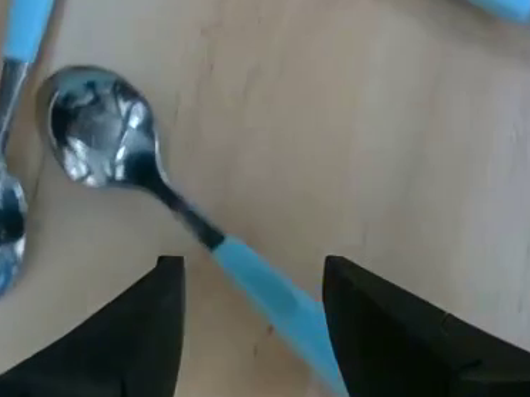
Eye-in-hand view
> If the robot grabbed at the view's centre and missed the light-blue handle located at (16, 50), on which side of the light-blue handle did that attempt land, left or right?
right
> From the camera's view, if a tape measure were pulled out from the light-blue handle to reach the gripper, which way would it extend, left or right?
right
